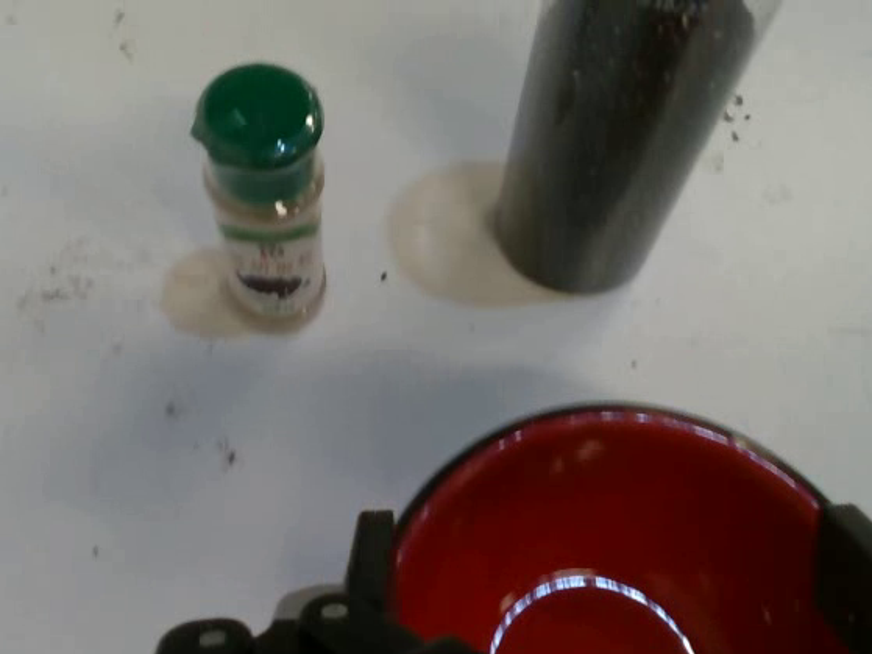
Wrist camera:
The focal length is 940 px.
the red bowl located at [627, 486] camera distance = 31 centimeters
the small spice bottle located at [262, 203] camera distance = 29 centimeters
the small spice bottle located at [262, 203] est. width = 4 centimeters
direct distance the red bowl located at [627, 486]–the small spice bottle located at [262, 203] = 15 centimeters
